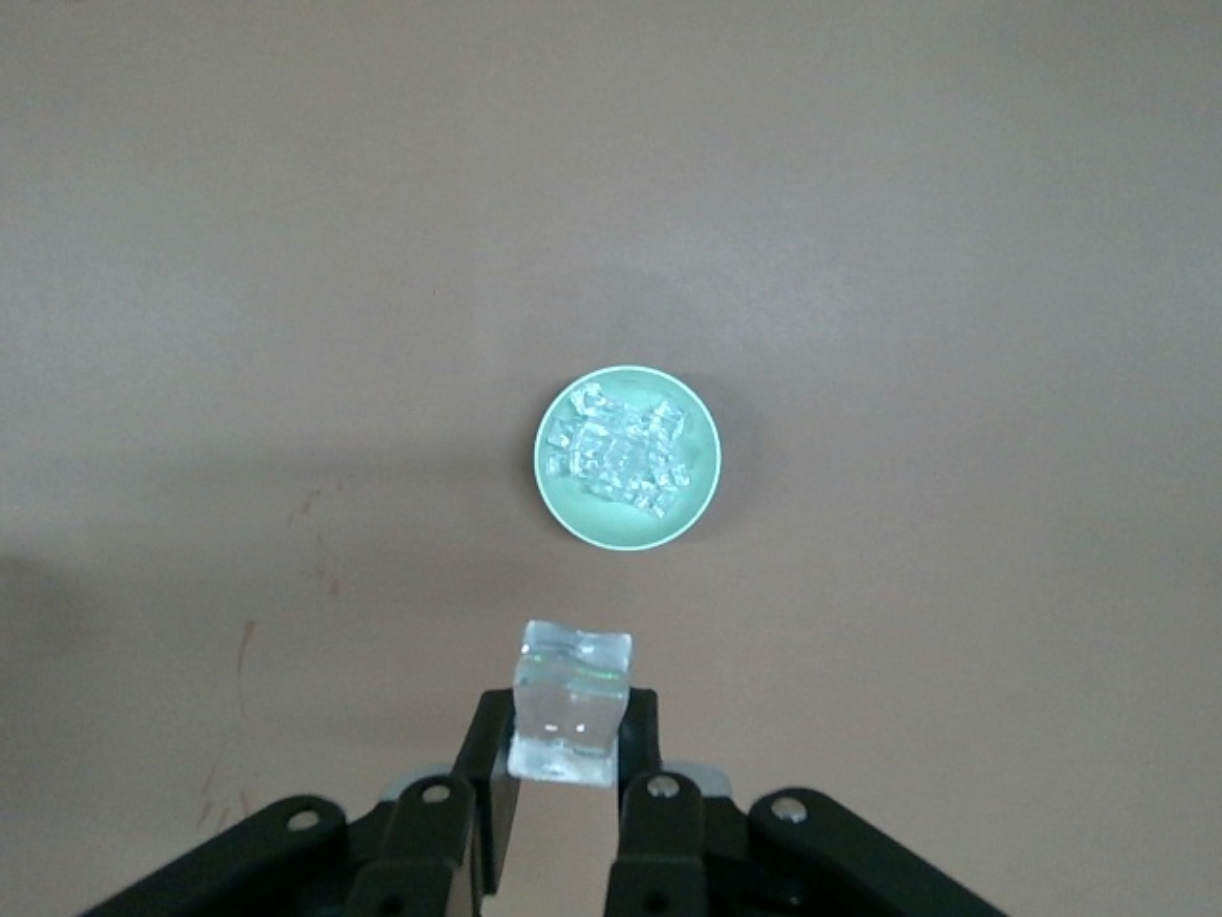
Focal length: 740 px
> False or true: the ice cube at (569,679) is not smaller than the bowl at (617,526) in real life?
false
> If a gripper can open just wide enough to grasp the ice cube at (569,679), can it open wide enough to grasp the bowl at (617,526)?
no
